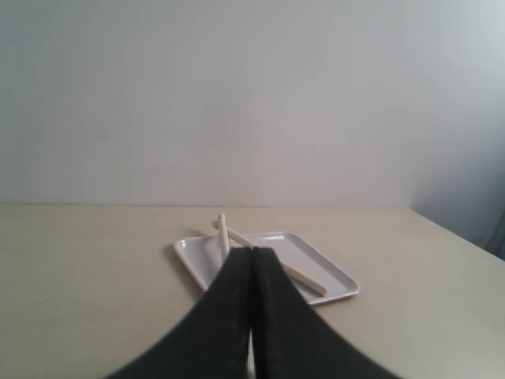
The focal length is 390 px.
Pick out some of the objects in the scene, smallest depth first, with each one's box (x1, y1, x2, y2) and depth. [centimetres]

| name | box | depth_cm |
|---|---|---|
| white tray | [174, 232, 360, 305] | 60.2 |
| beige wooden stick | [211, 220, 327, 296] | 60.7 |
| beige wooden stick | [217, 214, 230, 261] | 61.9 |

